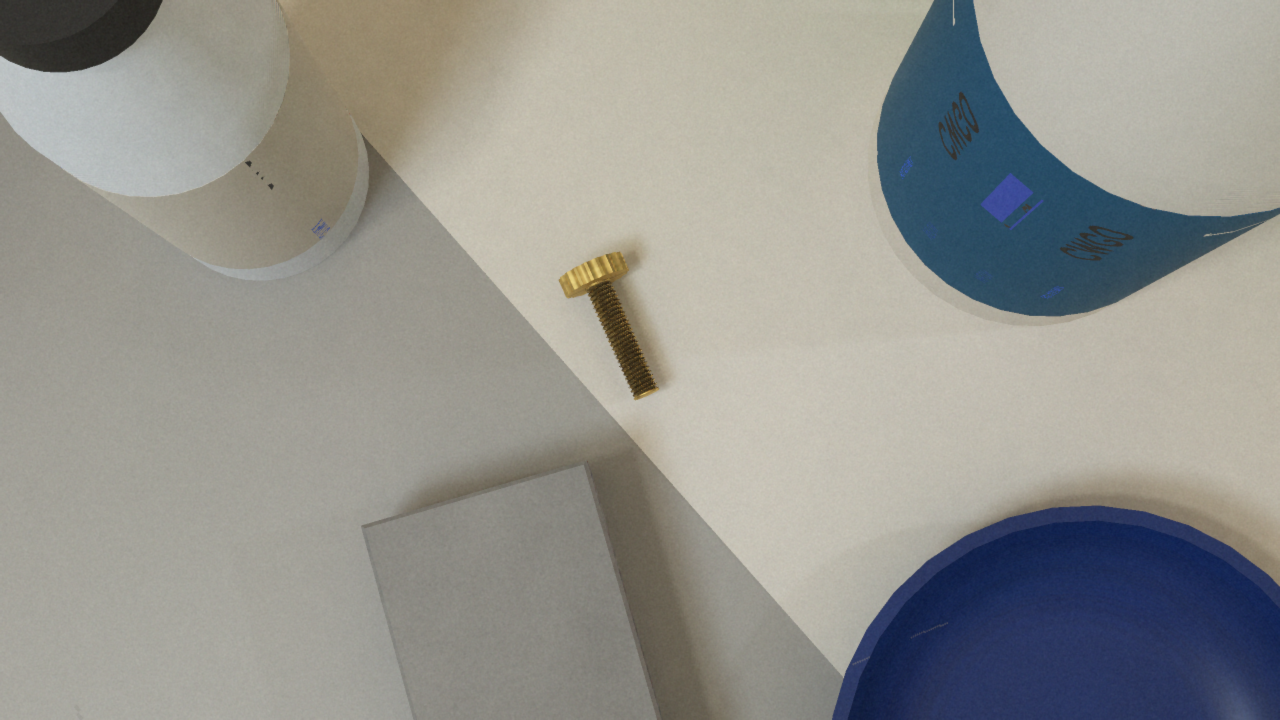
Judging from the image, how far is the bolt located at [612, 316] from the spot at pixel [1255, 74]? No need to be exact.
17 cm
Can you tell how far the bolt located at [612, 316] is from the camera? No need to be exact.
36 cm
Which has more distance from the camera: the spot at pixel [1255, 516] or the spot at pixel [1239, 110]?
the spot at pixel [1255, 516]
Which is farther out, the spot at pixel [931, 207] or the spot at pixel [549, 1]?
the spot at pixel [549, 1]
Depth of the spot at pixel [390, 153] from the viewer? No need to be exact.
37 cm
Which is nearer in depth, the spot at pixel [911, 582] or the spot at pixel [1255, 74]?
the spot at pixel [1255, 74]
